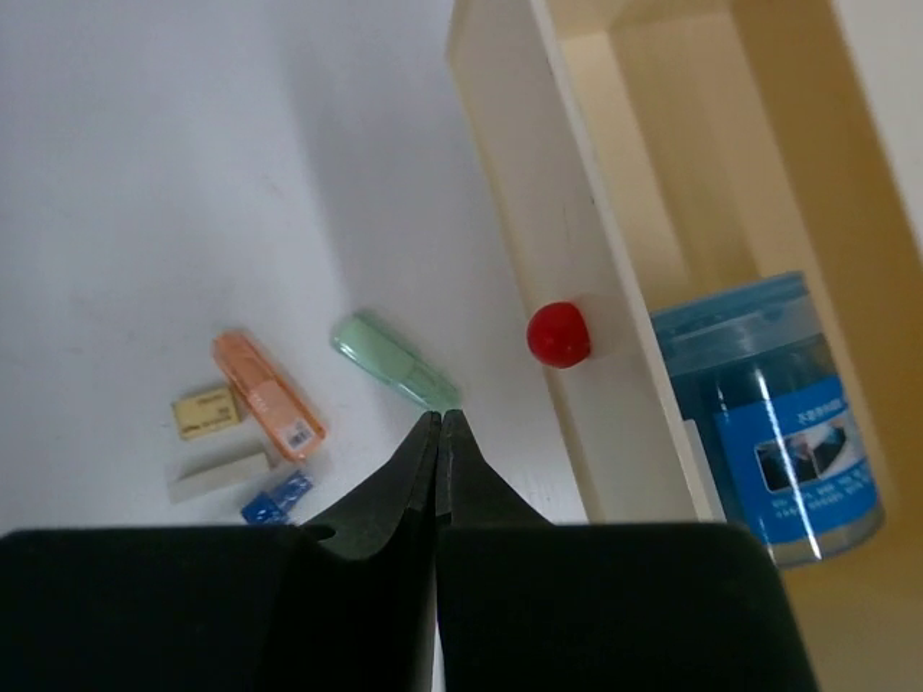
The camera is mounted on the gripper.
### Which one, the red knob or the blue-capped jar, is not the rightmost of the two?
the red knob

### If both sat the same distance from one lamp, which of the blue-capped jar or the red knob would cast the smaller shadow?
the red knob

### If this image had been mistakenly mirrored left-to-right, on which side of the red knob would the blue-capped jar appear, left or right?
left

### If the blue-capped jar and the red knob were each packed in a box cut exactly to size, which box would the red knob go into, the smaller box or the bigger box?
the smaller box

